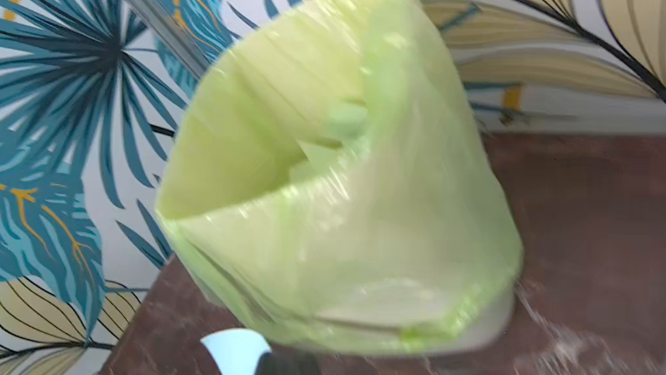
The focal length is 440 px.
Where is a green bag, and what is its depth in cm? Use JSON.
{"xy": [331, 204], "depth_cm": 23.5}
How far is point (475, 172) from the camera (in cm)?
25.6
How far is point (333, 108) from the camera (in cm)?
45.6
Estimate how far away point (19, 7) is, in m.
0.641
